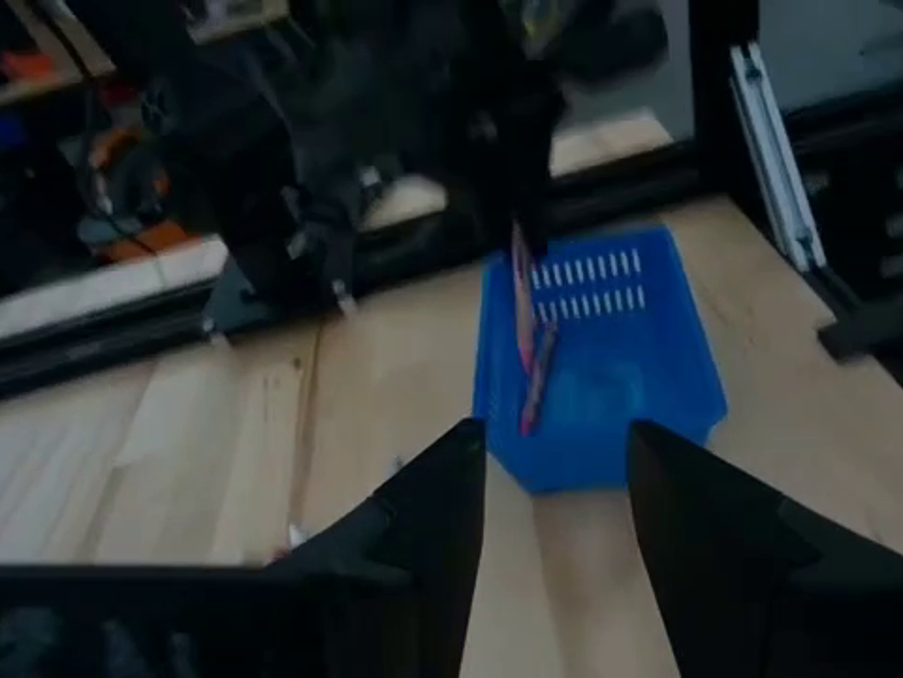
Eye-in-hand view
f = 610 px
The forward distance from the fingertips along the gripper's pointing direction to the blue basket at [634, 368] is 23.9 centimetres.
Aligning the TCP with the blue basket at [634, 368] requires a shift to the right.
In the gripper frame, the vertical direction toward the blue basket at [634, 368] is down.
